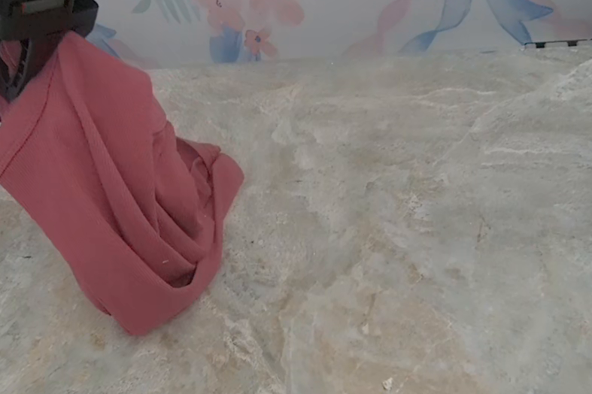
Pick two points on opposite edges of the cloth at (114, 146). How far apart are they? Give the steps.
True span ~ 11.3 cm
Opposite edges: (37, 223), (158, 103)
Apparent span = sqrt((158 - 37)**2 + (223 - 103)**2) = 170 px
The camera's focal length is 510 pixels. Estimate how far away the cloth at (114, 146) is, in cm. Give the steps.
Depth = focal length * true span / apparent span = 510 * 11.3 / 170 = 33.9 cm
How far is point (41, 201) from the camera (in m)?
0.34
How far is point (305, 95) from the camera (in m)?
0.57
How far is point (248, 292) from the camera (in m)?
0.42
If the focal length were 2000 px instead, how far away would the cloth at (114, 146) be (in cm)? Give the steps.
Depth = focal length * true span / apparent span = 2000 * 11.3 / 170 = 132.9 cm
